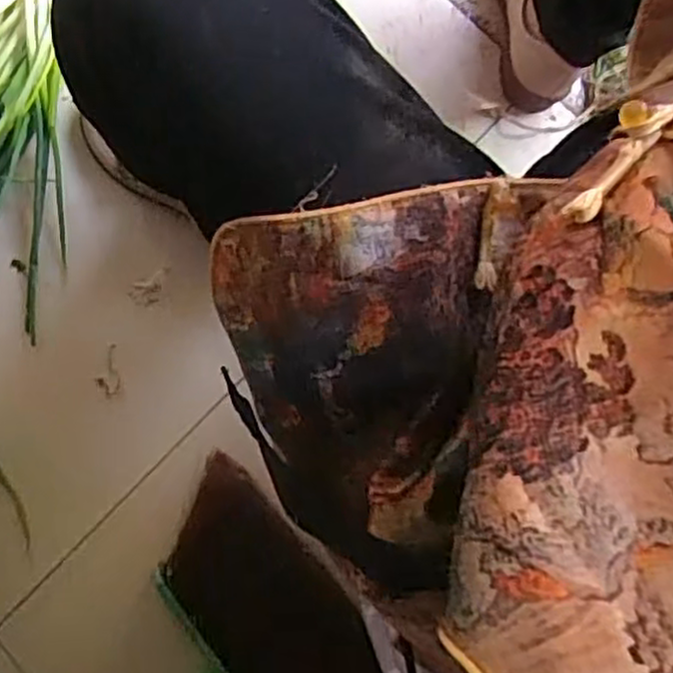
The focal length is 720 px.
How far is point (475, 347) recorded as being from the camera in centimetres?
34.7

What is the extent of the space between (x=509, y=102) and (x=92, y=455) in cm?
52.5

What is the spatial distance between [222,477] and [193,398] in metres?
0.072

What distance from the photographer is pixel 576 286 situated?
0.238m

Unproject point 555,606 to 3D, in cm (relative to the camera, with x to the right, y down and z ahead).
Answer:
(4.4, 5.5, 18.8)

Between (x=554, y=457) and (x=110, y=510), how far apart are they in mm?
556

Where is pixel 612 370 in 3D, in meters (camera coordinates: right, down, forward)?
(0.071, 0.005, 0.221)

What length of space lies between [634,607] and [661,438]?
41 millimetres

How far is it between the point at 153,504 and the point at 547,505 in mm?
550

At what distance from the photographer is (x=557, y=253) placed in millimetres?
250

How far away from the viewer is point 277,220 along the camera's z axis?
0.976ft

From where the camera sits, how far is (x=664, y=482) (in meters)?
0.203

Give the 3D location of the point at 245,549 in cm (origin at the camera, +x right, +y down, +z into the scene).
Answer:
(-8.9, 17.6, 68.5)

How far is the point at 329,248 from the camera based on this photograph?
304 millimetres

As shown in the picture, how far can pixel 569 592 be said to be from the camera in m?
0.190

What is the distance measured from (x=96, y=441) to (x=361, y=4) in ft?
1.652

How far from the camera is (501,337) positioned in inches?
9.53

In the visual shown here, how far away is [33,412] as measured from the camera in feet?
2.157
